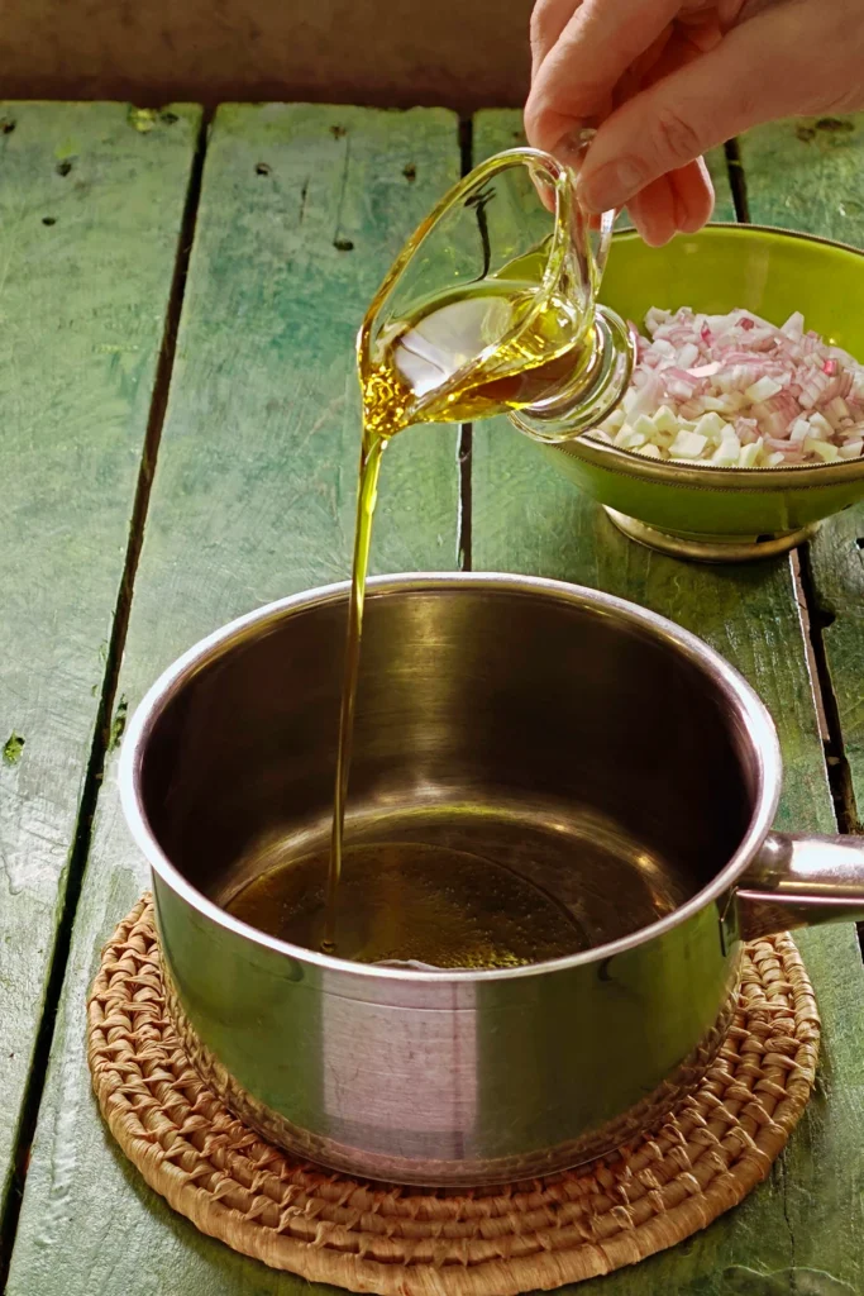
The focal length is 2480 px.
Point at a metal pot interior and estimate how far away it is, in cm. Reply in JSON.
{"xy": [456, 760], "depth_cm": 67.3}
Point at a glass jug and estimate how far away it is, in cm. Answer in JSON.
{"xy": [502, 305], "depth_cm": 63.8}
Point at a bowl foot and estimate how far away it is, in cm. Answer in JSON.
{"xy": [711, 542], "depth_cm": 76.1}
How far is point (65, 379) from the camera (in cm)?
84.5
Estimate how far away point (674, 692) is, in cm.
61.4
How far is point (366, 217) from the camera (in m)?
0.932
